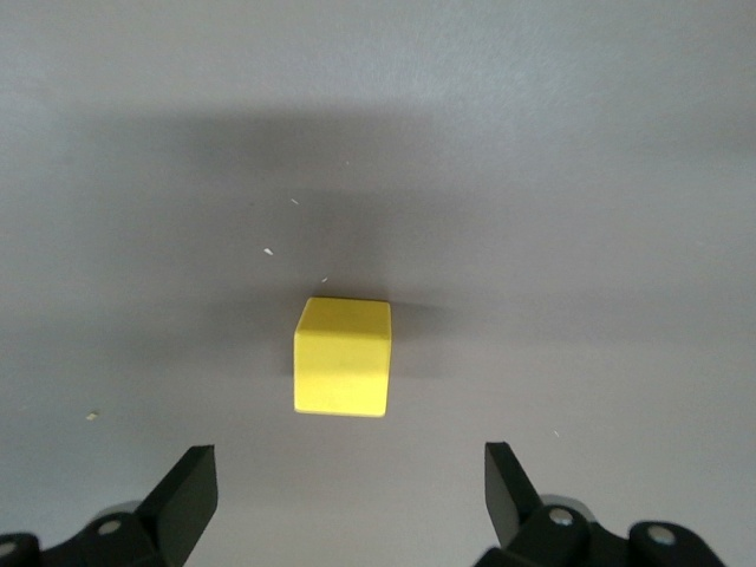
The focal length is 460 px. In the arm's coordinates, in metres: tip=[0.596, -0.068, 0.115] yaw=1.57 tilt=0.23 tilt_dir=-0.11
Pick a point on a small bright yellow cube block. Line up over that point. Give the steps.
Small bright yellow cube block: pixel (343, 337)
Going straight down, the gripper lands at: (361, 355)
Gap right in the image ≈ -0.009 m
Gap up in the image ≈ 0.009 m
Image right, in the arm's axes = (cos(yaw), sin(yaw)) = (cos(1.57), sin(1.57)) = (0.001, 1.000)
Image up, in the arm's axes = (-sin(yaw), cos(yaw)) = (-1.000, 0.001)
Move = gap right × image right + gap up × image up = -0.009 × (0.001, 1.000) + 0.009 × (-1.000, 0.001) = (-0.009, -0.009) m
Target = tip + move = (0.596, -0.068) + (-0.009, -0.009) = (0.587, -0.077) m
Distance to move = √((-0.009)² + (-0.009)²) = 0.013 m
Lined up before the move (within 0.02 m)? 0.013 < 0.02, so yes
